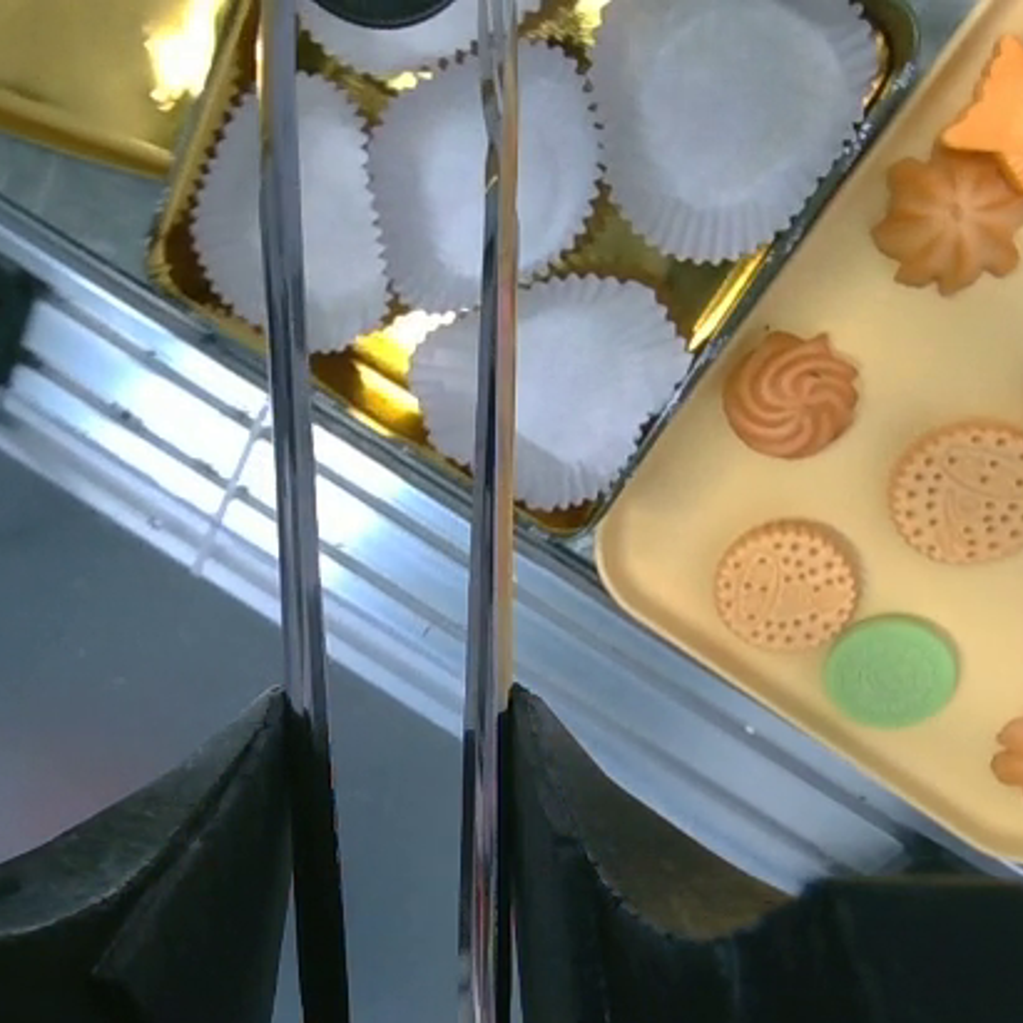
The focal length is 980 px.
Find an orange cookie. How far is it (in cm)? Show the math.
Position in the image: (974, 484)
Edge pixels: (970, 421), (970, 561)
Apparent size = 561 - 421 = 140 px
Physical size ≈ 4.7 cm
Depth = focal length * physical size / apparent size = 980 * 4.7 / 140 = 32.9 cm
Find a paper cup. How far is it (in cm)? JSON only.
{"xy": [603, 359], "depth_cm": 32.3}
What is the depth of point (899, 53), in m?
0.249
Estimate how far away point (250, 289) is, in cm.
33.7
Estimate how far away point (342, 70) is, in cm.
29.8
